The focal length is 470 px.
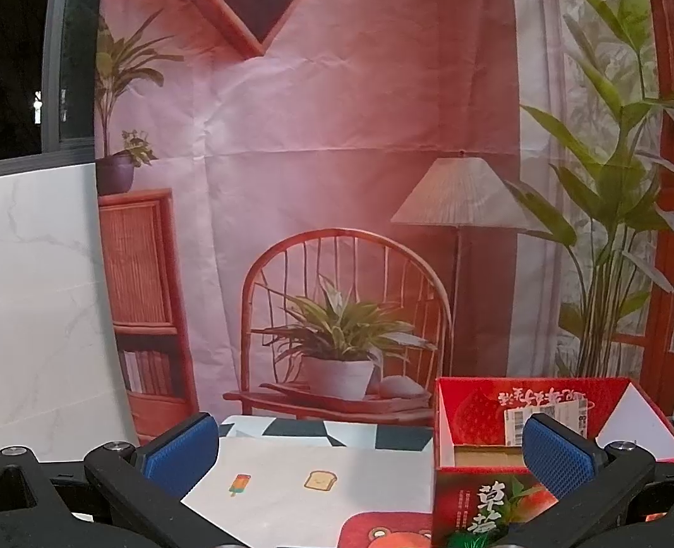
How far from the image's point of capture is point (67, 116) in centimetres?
114.9

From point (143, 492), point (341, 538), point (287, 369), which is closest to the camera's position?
point (143, 492)

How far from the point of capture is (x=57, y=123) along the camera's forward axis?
112.9 centimetres

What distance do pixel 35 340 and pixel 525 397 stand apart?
3.739 ft

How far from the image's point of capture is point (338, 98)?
79.4 cm

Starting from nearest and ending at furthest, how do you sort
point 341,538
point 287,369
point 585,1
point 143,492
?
point 143,492 < point 341,538 < point 585,1 < point 287,369

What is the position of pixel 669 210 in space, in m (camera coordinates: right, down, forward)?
(0.586, -0.123, 0.696)

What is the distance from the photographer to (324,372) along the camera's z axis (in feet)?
2.981

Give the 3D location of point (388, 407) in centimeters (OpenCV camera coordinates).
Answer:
(9.8, 25.8, 89.6)

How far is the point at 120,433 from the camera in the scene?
4.085 feet

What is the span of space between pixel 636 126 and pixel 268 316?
0.766 m

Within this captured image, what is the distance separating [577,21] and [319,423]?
0.836 m

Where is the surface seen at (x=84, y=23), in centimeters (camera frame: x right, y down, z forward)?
(-75.9, -74.6, 113.1)

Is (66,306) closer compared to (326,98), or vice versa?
(326,98)

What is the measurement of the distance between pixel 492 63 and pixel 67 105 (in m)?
1.113

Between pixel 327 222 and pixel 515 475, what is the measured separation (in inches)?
21.64

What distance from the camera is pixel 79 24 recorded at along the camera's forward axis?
3.687 feet

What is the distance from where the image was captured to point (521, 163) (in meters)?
0.750

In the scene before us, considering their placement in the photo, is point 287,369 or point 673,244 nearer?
point 673,244

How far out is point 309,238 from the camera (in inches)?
33.76

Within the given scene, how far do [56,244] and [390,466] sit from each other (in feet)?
3.192

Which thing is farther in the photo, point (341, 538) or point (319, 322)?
point (319, 322)

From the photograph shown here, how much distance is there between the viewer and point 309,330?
89.6cm
